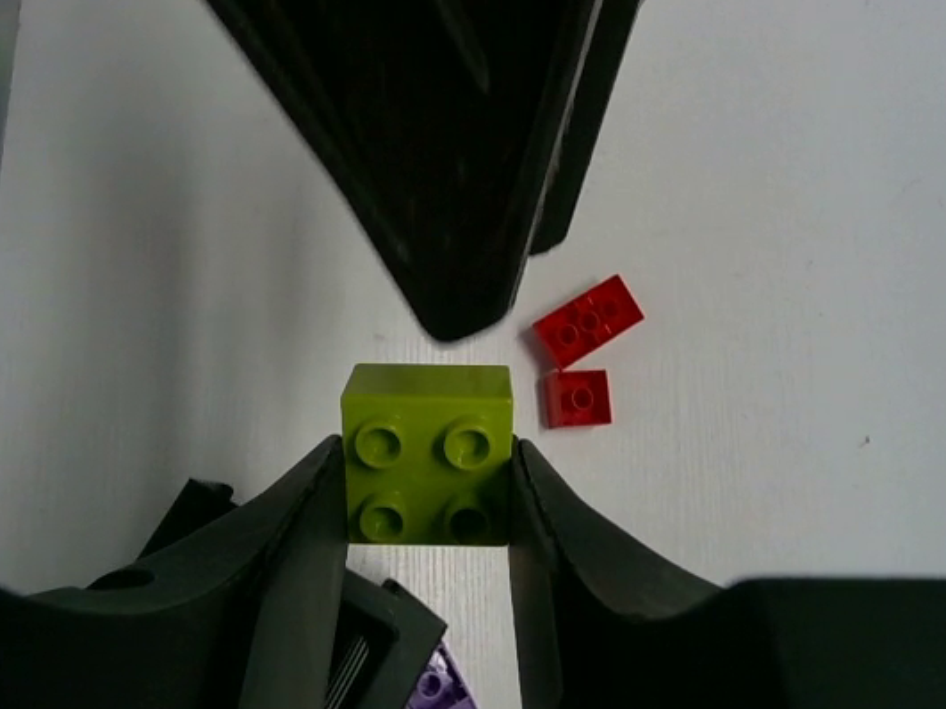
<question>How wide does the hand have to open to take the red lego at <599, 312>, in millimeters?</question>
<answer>30 mm</answer>
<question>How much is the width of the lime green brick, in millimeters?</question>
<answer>30 mm</answer>
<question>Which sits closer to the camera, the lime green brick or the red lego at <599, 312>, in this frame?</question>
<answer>The lime green brick</answer>
